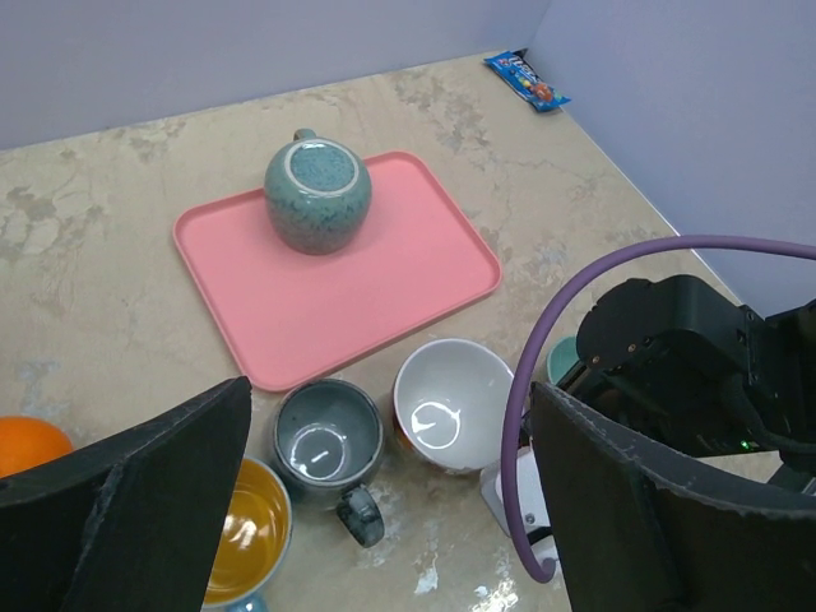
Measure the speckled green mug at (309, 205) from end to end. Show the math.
Real span ≈ 11.1 cm
Opposite edges: (290, 245), (340, 144)
Span in pixels = √((340 - 290)² + (245 - 144)²) = 113 px
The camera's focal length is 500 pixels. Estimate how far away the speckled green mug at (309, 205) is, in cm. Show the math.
Distance = focal length × real span / span in pixels = 500 × 11.1 / 113 = 49.1 cm
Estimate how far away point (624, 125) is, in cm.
76.8
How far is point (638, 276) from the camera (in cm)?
64.6
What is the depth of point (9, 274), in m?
0.438
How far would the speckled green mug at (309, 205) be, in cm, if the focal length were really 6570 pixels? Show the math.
Distance = focal length × real span / span in pixels = 6570 × 11.1 / 113 = 645.4 cm
